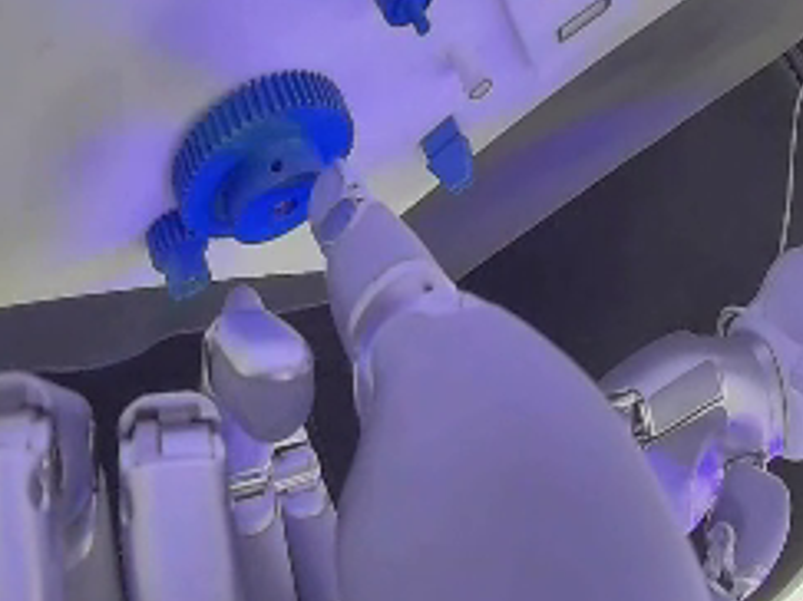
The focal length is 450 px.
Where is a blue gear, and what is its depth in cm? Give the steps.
Pixel: (246, 170)
Endpoints: (190, 230), (333, 87)
Span in the image = sqrt((333 - 190)^2 + (230 - 87)^2) = 202 px
Actual span ≈ 5.6 cm
Depth = focal length * actual span / span in the image = 450 * 5.6 / 202 = 12.5 cm
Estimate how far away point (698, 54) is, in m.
0.27
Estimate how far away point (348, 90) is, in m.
0.14
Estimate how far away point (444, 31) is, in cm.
13.2
